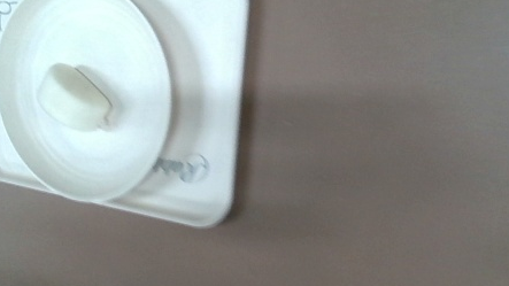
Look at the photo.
Can I get the width of the bun at (81, 94)?
[1] 28.4cm [2] 10.7cm [3] 6.6cm [4] 17.4cm
-> 3
The plate at (129, 56) from the bun at (81, 94), distance?
[1] 5.5cm [2] 9.9cm
-> 1
Estimate the camera's range to the plate at (129, 56).
[1] 78.2cm [2] 40.3cm [3] 151.9cm
-> 2
distance from camera to the tray at (220, 77)?
[1] 75.2cm [2] 37.6cm
-> 2
